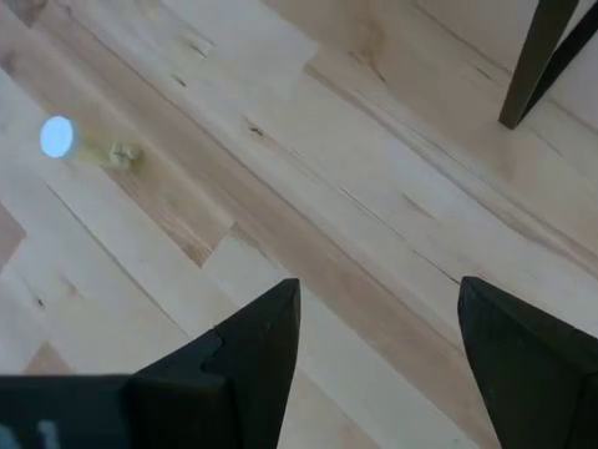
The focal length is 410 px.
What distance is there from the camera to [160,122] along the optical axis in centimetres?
31.8

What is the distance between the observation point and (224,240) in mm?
293

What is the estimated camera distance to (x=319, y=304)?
0.265 m

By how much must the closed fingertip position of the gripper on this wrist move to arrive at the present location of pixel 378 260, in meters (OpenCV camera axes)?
(0.028, 0.003, 0.145)

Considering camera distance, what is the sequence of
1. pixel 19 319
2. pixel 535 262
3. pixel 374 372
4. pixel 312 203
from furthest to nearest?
pixel 19 319 → pixel 312 203 → pixel 374 372 → pixel 535 262

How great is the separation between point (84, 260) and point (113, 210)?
48 millimetres

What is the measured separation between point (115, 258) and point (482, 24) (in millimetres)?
308

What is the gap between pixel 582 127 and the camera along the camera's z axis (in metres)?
0.212

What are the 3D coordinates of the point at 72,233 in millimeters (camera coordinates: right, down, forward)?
(-181, 8, 345)

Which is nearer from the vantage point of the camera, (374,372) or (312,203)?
(374,372)

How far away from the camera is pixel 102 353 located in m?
0.328

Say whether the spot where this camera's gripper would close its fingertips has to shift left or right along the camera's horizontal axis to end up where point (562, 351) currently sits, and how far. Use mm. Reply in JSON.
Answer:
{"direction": "right", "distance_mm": 20}

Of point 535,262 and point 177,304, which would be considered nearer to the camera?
point 535,262

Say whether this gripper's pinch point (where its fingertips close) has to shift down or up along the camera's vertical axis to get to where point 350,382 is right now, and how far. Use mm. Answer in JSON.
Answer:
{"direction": "down", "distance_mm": 82}

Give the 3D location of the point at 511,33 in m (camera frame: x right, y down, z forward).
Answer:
(0.127, -0.115, 0.228)

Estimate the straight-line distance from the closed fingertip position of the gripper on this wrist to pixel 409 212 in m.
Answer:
0.149

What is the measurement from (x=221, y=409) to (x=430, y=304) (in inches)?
8.10

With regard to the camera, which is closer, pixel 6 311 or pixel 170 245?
pixel 170 245

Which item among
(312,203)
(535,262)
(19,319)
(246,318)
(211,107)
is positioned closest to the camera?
(246,318)

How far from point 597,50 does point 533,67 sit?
0.101 meters

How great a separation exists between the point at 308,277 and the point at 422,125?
122mm

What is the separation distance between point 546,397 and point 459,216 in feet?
0.601

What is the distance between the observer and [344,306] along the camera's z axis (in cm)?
25.9

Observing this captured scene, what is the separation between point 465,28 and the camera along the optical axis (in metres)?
0.238

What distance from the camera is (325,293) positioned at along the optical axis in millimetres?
264

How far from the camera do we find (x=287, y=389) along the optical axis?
3.63 inches

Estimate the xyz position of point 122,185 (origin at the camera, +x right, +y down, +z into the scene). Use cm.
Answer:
(-13.6, -3.0, 32.9)
